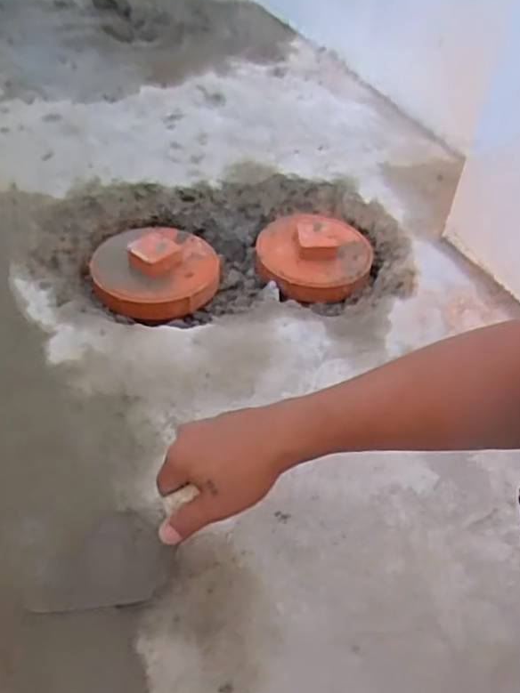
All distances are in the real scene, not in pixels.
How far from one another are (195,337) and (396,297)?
0.916 ft

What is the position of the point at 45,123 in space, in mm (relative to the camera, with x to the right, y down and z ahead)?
(-354, -368, 1169)

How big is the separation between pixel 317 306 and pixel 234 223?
204mm

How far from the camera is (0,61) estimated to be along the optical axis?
4.288 ft

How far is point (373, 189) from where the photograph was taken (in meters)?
1.071

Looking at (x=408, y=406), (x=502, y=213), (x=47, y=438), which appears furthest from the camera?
(x=502, y=213)

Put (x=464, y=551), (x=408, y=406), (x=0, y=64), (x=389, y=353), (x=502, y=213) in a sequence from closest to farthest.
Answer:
1. (x=408, y=406)
2. (x=464, y=551)
3. (x=389, y=353)
4. (x=502, y=213)
5. (x=0, y=64)

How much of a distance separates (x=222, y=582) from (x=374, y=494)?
17.7 centimetres

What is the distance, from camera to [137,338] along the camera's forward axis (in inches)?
31.73

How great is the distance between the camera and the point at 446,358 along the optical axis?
466mm

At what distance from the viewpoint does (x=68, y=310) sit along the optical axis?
0.839 m

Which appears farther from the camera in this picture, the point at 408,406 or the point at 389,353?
the point at 389,353

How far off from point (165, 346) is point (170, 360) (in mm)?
23

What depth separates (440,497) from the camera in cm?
65.4

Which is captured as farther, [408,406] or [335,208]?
[335,208]

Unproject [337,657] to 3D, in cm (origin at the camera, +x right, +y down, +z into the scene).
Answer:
(6.7, 26.7, 53.7)

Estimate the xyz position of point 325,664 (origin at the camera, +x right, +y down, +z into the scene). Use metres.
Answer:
(0.056, 0.272, 0.535)

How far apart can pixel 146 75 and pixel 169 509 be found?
103.0cm

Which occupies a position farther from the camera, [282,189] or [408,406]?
[282,189]

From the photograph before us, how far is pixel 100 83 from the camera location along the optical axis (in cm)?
127.1

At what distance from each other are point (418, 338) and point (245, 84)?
0.718 m

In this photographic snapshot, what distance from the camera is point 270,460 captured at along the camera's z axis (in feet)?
1.599

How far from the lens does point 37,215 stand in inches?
39.14
